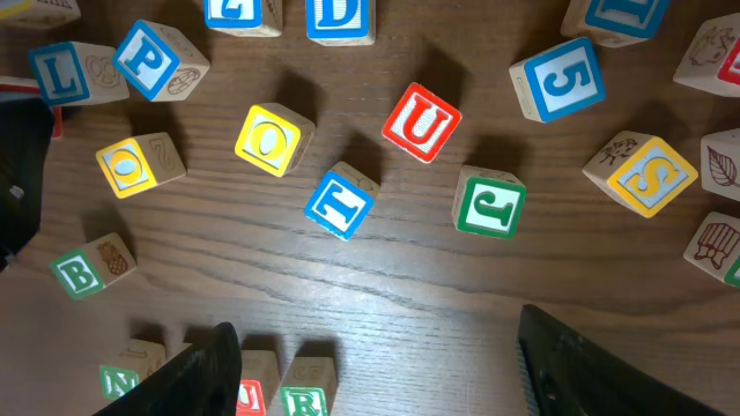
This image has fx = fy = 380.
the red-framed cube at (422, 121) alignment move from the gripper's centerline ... Right 1.1 inches, then up 1.3 inches.
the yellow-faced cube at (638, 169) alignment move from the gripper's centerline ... Right 5.1 inches, then up 0.5 inches.
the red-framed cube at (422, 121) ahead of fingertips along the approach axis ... 4.5 inches.
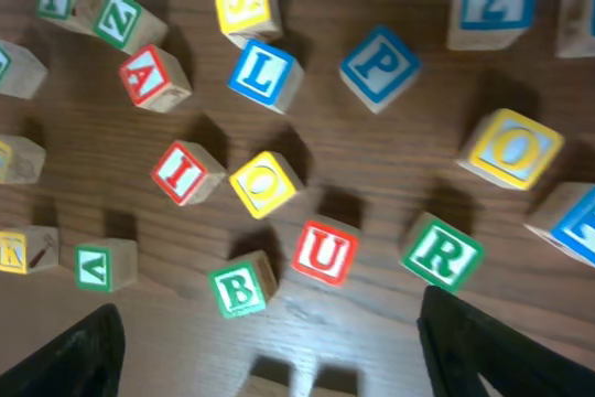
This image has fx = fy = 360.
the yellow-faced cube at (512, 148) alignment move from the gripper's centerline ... Right 4.7 inches, then up 0.9 inches.
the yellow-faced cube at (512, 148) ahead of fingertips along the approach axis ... 3.6 inches.
